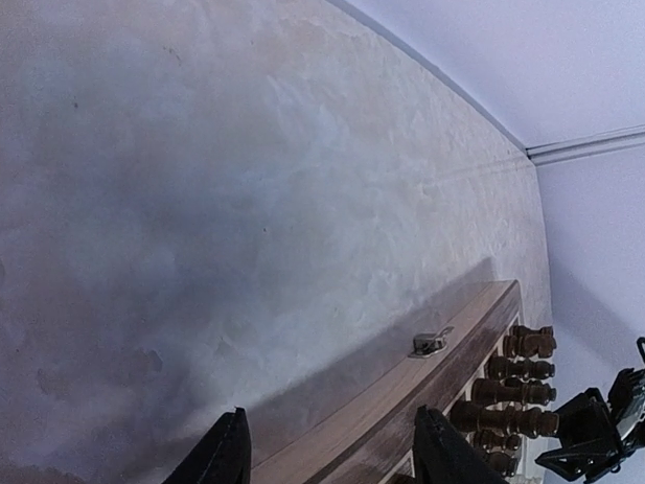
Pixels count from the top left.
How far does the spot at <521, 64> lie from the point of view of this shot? 12.1 inches
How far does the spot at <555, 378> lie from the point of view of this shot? 22.9 inches
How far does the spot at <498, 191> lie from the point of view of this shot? 13.5 inches
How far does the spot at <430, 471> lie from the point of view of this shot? 3.1 inches
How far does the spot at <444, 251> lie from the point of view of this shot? 9.0 inches
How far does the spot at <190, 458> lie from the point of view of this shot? 2.7 inches
